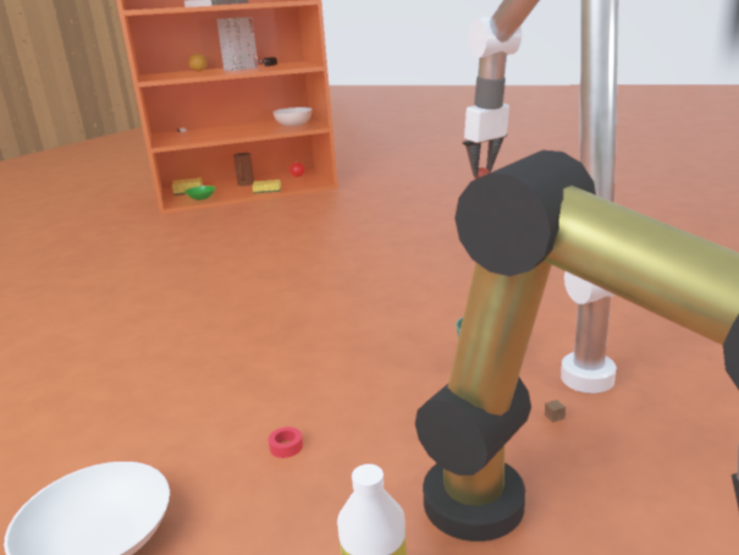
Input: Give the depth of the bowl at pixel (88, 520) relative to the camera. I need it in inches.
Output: 33.1 inches
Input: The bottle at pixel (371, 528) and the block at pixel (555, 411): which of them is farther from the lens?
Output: the block
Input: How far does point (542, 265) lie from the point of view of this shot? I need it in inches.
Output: 24.3 inches
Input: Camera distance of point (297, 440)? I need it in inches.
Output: 37.1 inches
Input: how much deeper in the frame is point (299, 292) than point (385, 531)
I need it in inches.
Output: 34.5 inches
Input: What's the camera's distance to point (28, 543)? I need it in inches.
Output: 31.0 inches
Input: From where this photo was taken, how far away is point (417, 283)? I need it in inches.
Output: 58.8 inches
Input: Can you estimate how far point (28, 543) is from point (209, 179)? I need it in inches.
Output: 73.1 inches
